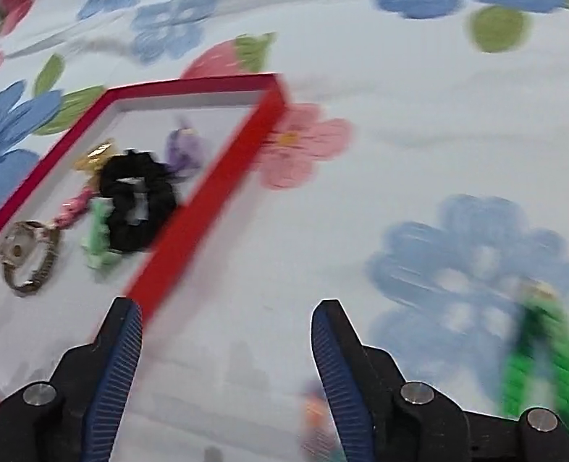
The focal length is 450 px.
Query: Does the tray at pixel 206,190 lie beyond 17cm of the camera?
A) No
B) Yes
Result: B
Query: Does the green clip at pixel 564,355 lie beyond 21cm of the camera?
A) Yes
B) No
Result: B
Query: Does the spot at 466,318 lie beyond 31cm of the camera?
A) Yes
B) No
Result: B
Query: Does the spot at 562,75 lie beyond 10cm of the camera?
A) Yes
B) No
Result: A
